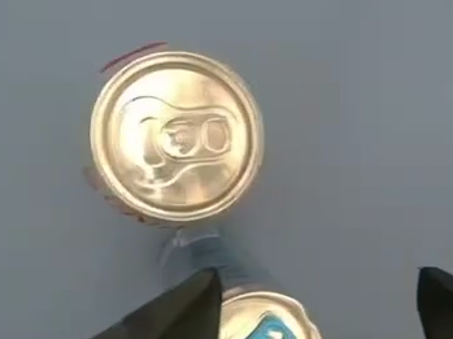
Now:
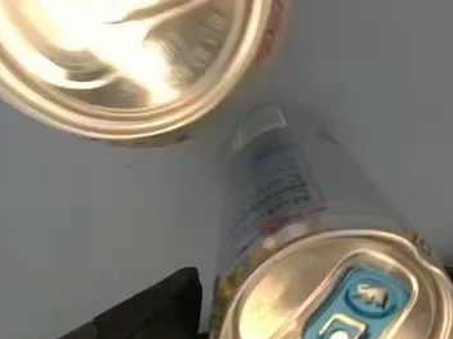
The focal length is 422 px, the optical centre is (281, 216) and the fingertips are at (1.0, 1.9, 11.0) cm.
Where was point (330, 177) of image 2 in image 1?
[250, 267]
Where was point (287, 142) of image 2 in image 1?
[219, 246]
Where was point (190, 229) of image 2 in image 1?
[110, 295]
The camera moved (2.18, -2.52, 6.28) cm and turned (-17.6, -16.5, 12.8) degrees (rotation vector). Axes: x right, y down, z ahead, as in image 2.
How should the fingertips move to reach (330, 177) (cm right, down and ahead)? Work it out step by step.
In image 1: (250, 267)
Lens distortion: small
Without the rotation = (250, 267) rotated by (17.6, 16.5, -12.8) degrees = (371, 128)
Shift in y = 128 - 177 = -49 px
Pixels from centre = 128 - 216 = -88 px
Depth = (focal length * move down - pixels from centre * move ahead) / shift = (422 * (-2.52) - (-88) * 6.28) / (-49) = (-1063.44 - (-552.64)) / (-49) = -510.8 / (-49) = 10.4 cm
Right of the camera = (x - centre x) * depth / focal length = (330 - 281) * 10.4 / 422 = 1.2 cm
Down from the camera = (y - centre y) * depth / focal length = (177 - 216) * 10.4 / 422 = -1.0 cm
From the fingertips = (right, down, depth) - fingertips = (1.2, -1.0, 10.4) - (1.0, 1.9, 11.0) = (0.2, -2.9, -0.6) cm
Is that point where the fingertips would close? no
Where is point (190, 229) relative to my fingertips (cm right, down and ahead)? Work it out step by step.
In image 1: (110, 295)
Lens distortion: small
Without the rotation = (110, 295) rotated by (17.6, 16.5, -12.8) degrees = (247, 184)
Shift in x = 247 - 190 = 57 px
Pixels from centre = 247 - 281 = -34 px
Depth = (focal length * move right - pixels from centre * move ahead) / shift = (422 * 2.18 - (-34) * 6.28) / 57 = (919.96 - (-213.52)) / 57 = 1133.48 / 57 = 19.9 cm
Right of the camera = (x - centre x) * depth / focal length = (190 - 281) * 19.9 / 422 = -4.3 cm
Down from the camera = (y - centre y) * depth / focal length = (229 - 216) * 19.9 / 422 = 0.6 cm
From the fingertips = (right, down, depth) - fingertips = (-4.3, 0.6, 19.9) - (1.0, 1.9, 11.0) = (-5.3, -1.3, 8.9) cm
Is that point where the fingertips would close? no
